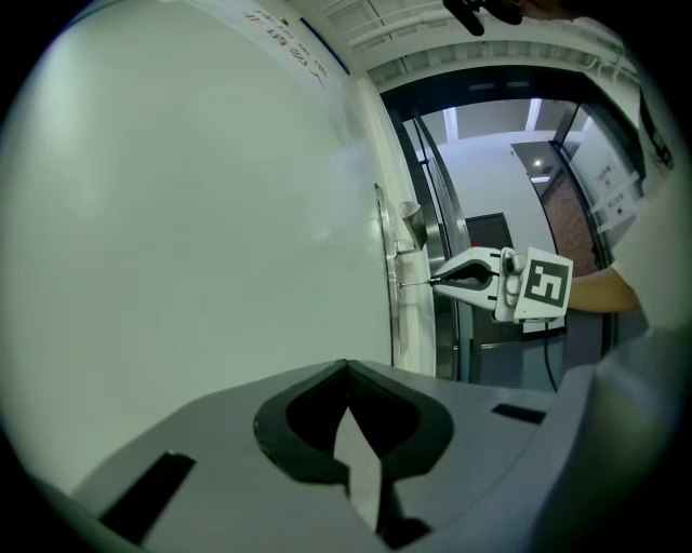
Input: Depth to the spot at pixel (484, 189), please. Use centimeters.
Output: approximately 242.4 cm
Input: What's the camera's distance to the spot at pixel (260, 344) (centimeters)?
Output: approximately 7.5 cm
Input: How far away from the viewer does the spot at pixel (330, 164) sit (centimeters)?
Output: approximately 16.1 cm
